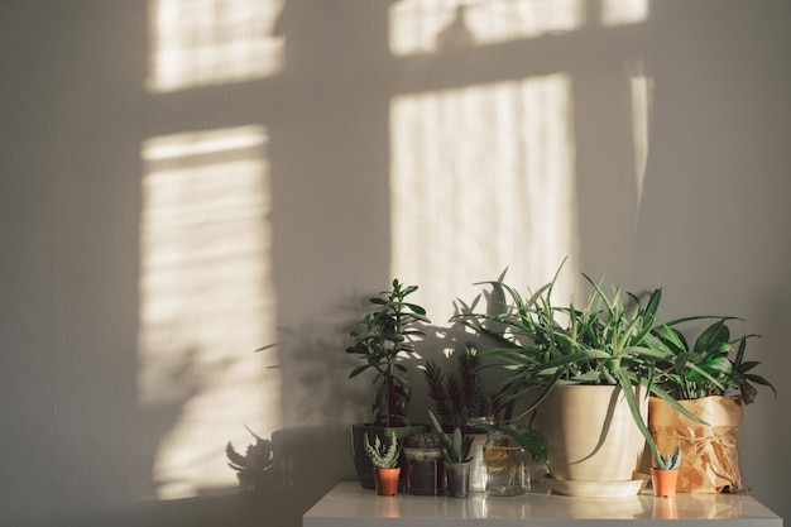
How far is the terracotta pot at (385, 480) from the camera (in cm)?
183.9
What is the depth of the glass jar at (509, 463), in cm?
182.0
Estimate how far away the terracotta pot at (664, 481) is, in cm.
175.5
